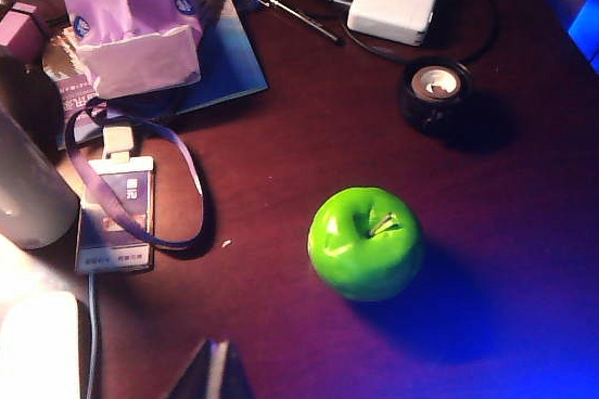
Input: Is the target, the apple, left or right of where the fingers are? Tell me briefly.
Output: My answer: right.
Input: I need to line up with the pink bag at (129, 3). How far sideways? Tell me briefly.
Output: About 112 mm to the left.
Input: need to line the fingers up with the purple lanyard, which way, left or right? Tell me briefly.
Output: Hmm, left.
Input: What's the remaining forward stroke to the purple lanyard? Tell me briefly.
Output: Roughly 294 mm ahead of the tips.
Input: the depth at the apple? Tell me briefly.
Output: About 328 mm.
